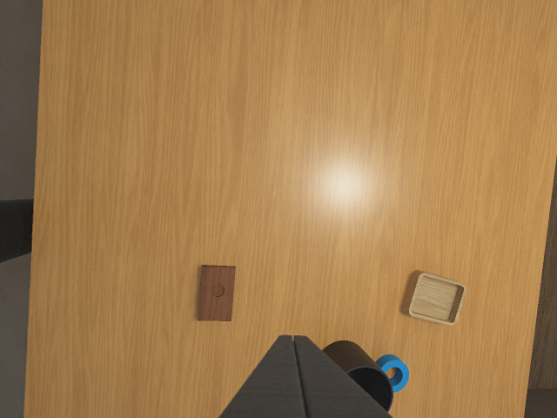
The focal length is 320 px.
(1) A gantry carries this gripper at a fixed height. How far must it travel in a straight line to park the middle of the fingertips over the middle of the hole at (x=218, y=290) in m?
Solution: 0.092
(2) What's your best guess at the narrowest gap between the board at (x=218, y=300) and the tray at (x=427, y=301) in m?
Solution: 0.280
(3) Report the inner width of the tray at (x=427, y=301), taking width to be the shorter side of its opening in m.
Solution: 0.064
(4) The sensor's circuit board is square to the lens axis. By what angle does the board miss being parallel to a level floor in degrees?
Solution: 10
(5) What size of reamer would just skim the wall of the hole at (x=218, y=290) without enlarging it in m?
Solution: 0.019
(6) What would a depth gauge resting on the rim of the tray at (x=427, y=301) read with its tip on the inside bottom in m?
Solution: 0.014
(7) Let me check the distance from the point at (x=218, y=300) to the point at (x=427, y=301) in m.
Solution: 0.344
